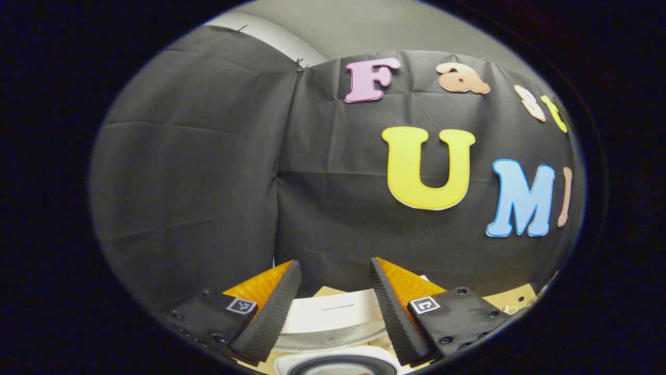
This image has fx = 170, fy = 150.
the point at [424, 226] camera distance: 512 millimeters
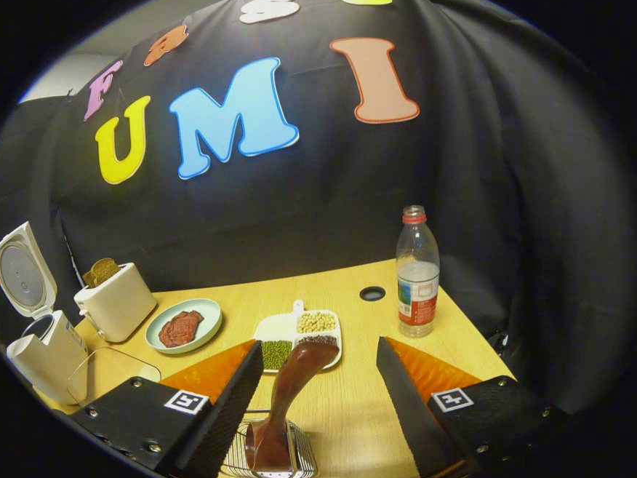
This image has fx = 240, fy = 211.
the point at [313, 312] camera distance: 441 millimeters
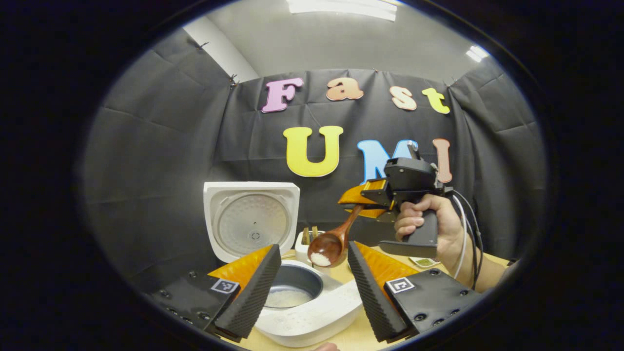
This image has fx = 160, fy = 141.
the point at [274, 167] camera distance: 877 millimeters
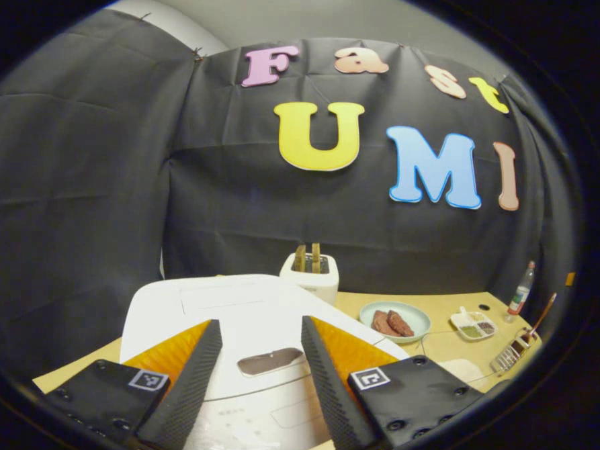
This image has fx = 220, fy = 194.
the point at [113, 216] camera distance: 570 millimeters
